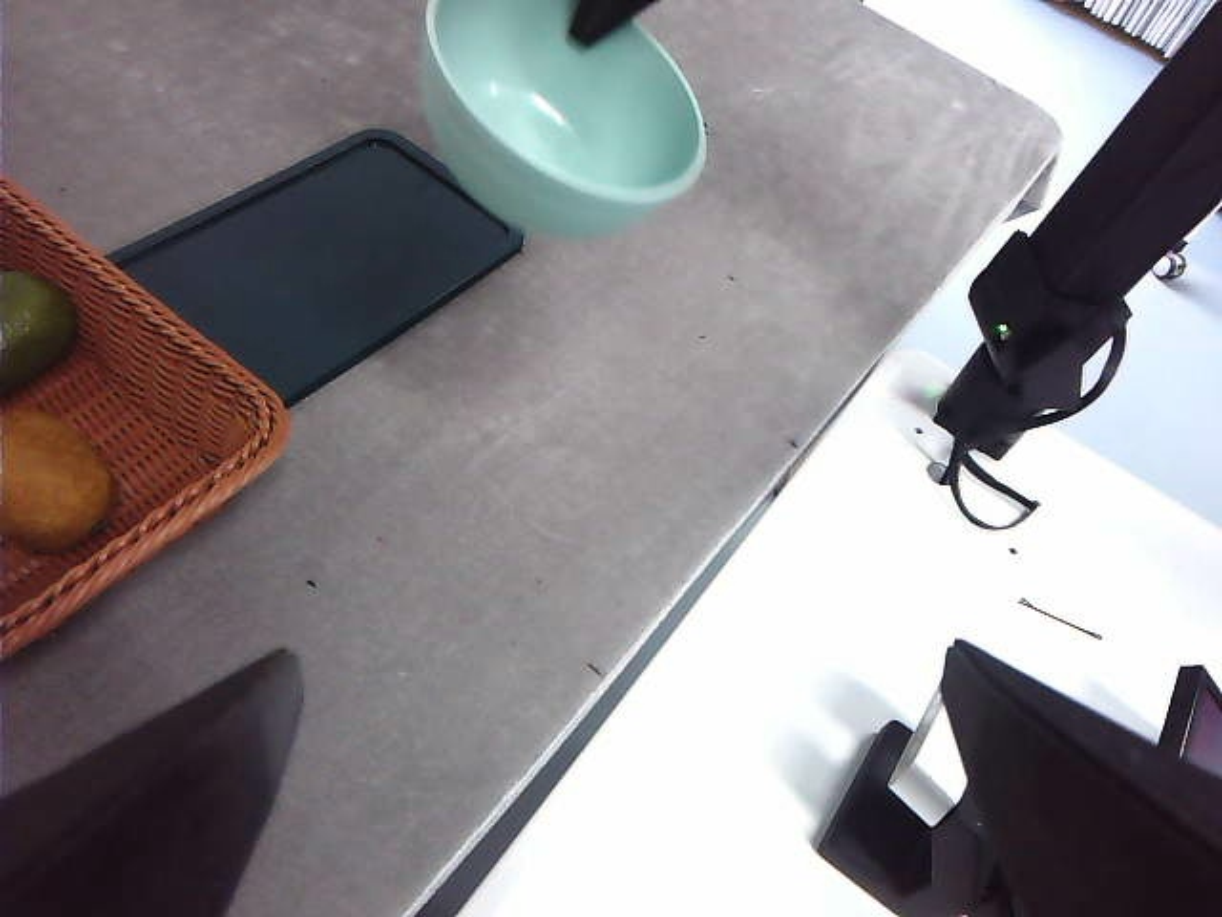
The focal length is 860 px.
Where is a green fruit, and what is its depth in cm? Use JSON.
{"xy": [29, 325], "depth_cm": 45.5}
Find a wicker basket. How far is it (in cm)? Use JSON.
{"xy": [172, 411], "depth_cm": 47.8}
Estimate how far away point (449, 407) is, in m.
0.548
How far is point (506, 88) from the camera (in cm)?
45.6
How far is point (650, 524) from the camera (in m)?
0.529
